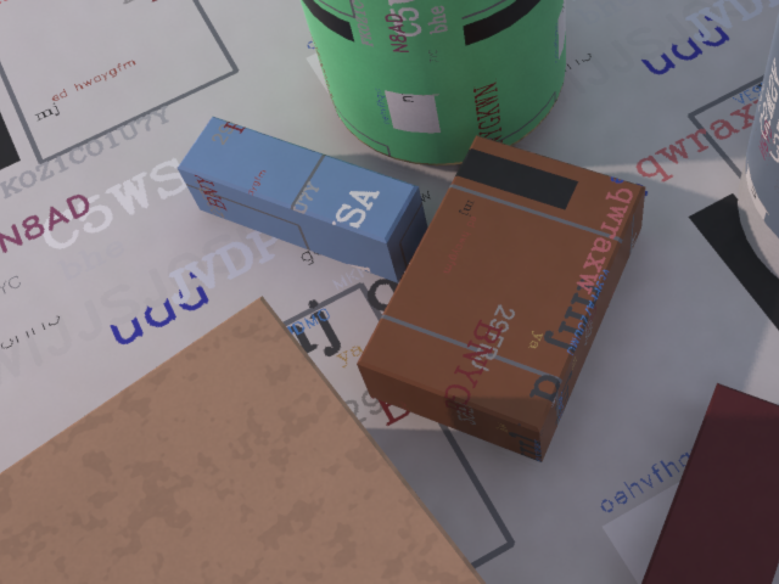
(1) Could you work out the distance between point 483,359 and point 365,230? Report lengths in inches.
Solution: 1.7
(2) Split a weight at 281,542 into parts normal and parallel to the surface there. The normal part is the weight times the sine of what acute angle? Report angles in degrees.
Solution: 90
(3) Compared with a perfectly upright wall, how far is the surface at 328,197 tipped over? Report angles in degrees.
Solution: 90
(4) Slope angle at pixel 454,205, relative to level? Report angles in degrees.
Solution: 0
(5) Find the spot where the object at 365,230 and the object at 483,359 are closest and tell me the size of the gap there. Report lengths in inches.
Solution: 0.3
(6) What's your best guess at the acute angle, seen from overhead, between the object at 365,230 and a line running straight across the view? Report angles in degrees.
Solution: 27
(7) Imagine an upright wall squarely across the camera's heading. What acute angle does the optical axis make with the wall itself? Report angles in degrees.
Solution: 30
